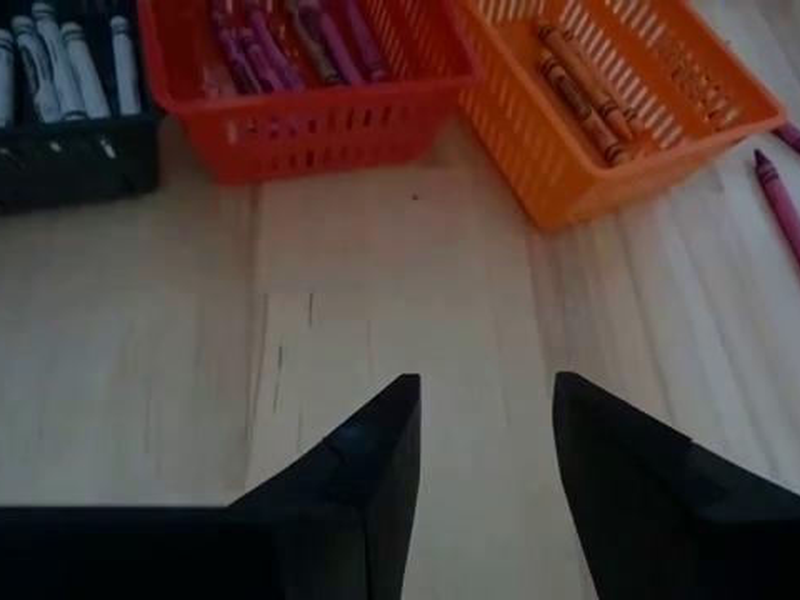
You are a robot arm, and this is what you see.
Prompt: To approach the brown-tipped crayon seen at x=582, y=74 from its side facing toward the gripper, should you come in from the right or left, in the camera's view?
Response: left

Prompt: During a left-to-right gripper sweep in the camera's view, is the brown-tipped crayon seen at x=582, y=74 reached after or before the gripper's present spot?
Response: after

